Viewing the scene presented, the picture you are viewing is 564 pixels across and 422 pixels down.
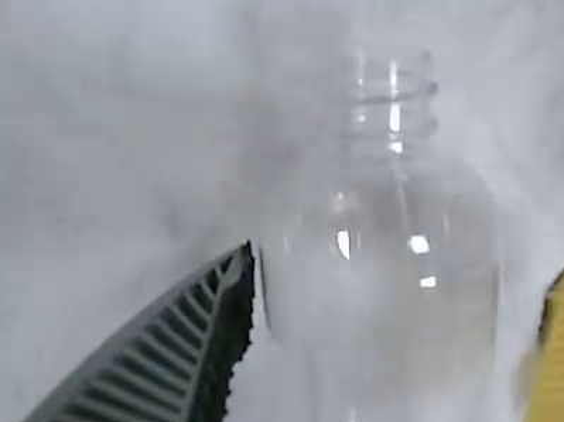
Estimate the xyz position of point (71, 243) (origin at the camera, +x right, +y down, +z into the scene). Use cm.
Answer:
(-4.6, 0.7, 14.1)

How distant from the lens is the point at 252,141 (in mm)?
133

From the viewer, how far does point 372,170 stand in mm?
125

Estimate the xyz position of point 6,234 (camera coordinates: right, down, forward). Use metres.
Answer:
(-0.060, 0.005, 0.142)

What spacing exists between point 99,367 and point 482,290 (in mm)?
75

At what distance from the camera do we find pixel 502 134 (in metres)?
0.13

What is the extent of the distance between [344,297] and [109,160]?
57 millimetres

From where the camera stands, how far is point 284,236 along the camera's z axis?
129 mm

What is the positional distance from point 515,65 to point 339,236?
0.162 ft

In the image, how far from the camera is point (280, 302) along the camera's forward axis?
131 millimetres

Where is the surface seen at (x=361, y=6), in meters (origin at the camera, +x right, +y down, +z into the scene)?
(0.016, -0.041, 0.124)

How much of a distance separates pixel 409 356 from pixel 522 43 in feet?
0.22

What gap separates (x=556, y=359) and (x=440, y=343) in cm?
3.2

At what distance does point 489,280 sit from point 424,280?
0.01 m

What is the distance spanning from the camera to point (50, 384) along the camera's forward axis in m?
0.15

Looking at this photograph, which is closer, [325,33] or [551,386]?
[551,386]

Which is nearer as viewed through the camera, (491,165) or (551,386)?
(551,386)

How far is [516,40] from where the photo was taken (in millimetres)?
124

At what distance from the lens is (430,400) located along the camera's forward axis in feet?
0.44

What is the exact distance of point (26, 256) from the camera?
0.14 meters

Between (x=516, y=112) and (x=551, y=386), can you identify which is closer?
(x=551, y=386)
